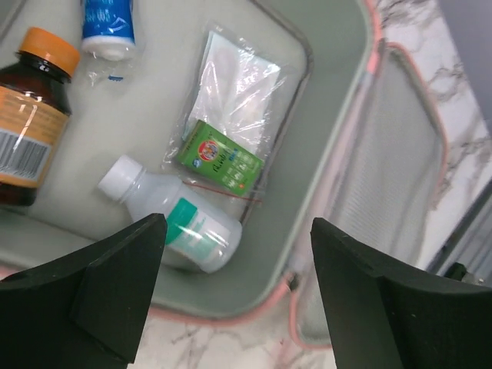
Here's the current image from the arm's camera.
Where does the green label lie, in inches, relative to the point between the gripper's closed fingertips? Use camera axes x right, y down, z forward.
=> (-0.5, -1.6, 3.0)
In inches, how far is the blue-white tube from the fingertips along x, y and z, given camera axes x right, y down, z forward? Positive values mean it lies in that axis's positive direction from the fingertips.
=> (-3.1, -4.6, 1.3)
